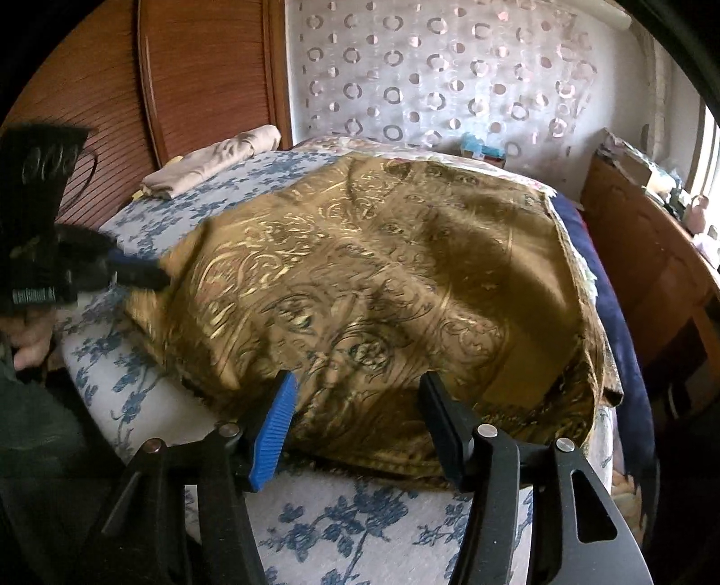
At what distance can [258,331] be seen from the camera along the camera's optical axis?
0.122m

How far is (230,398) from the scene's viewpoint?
0.114 metres

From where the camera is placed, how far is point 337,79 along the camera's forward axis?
5.209 feet

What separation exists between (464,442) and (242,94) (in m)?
1.317

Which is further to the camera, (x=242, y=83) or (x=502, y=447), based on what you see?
(x=242, y=83)

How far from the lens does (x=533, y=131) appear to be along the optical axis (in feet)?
4.533

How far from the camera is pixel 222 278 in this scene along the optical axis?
0.136m

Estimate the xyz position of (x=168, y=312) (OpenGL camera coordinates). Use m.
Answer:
(-0.105, -0.003, -0.130)

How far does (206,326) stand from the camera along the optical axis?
12.0cm

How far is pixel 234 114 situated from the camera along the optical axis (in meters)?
0.860

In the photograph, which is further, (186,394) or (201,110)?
(201,110)

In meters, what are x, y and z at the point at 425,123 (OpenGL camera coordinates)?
(0.469, 1.317, -1.669)

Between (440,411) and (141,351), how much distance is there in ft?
0.548

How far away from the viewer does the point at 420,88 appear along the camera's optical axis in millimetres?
1473

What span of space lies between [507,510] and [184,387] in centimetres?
15.0

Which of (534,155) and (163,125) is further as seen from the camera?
(534,155)

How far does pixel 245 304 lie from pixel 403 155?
57.28 inches
